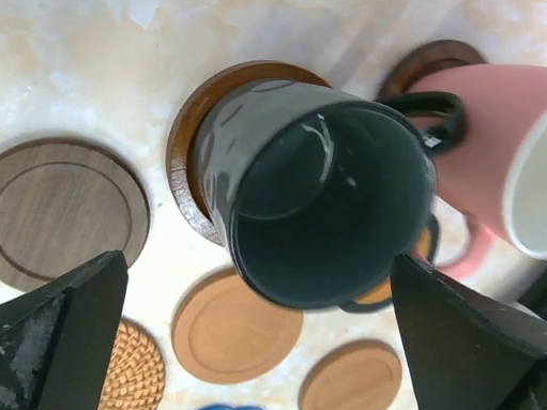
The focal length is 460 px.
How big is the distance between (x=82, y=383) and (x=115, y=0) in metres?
0.174

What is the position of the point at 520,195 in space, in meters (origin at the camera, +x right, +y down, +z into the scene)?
(0.112, -0.004, 0.213)

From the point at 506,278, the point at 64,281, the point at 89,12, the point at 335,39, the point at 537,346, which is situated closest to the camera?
the point at 537,346

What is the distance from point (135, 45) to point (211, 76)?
41 mm

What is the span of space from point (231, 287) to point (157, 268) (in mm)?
48

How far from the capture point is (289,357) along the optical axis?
0.339 m

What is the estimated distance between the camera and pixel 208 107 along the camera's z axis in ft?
0.778

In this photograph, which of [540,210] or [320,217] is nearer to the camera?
[540,210]

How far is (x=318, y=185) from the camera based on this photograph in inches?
10.50

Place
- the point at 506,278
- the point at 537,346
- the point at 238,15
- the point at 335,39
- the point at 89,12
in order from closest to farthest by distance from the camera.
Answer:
the point at 537,346 → the point at 89,12 → the point at 238,15 → the point at 335,39 → the point at 506,278

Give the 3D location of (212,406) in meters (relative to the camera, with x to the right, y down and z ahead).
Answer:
(-0.045, 0.146, 0.332)

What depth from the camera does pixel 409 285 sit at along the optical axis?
0.437 feet

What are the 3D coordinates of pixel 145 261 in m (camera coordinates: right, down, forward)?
(-0.076, 0.033, 0.269)

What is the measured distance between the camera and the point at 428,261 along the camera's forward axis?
344 millimetres

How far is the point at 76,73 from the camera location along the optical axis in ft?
0.715

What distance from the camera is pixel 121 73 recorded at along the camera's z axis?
0.738 feet

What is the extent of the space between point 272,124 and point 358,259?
0.080 meters

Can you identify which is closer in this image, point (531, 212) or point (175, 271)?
point (531, 212)

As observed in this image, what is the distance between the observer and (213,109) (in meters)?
0.232

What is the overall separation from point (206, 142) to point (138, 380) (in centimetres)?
17.0

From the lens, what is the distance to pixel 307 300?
0.657 feet

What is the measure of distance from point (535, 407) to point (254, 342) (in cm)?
25.5

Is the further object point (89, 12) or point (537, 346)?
point (89, 12)
